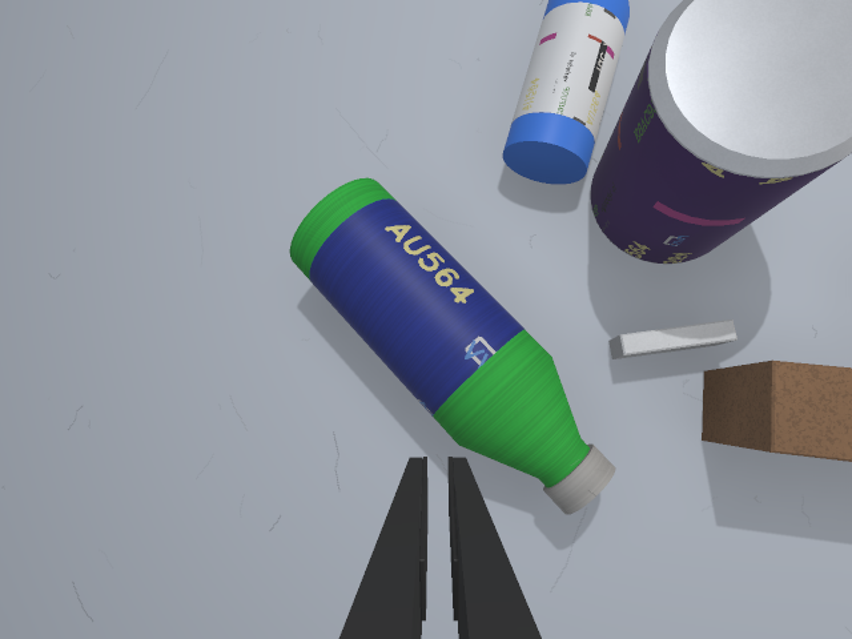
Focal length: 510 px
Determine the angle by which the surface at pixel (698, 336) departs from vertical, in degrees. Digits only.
89
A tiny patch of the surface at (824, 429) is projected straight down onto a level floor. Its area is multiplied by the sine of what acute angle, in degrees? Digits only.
90
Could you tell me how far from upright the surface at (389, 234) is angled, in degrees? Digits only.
64
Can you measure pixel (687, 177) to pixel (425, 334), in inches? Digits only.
4.4
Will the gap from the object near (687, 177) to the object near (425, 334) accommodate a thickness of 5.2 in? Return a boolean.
False
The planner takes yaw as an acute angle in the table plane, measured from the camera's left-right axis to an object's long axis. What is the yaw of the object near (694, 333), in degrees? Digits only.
7
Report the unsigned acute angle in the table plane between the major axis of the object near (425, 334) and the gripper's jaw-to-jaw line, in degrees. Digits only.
48
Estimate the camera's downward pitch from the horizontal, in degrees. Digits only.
78
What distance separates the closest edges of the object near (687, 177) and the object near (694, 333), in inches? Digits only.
1.3
